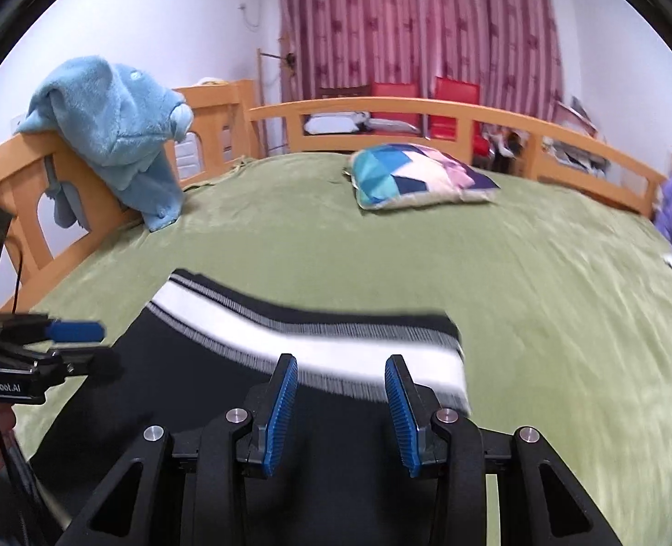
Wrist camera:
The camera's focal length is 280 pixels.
[request] the depth at point (216, 129) in m? Number only.
[reply] 0.923
[request] How much farther into the scene does point (390, 56) lie than point (229, 139) in m? Number only.
[reply] 0.669
[request] what depth is point (395, 168) at
Report lengths in m. Number only.
[reply] 0.586
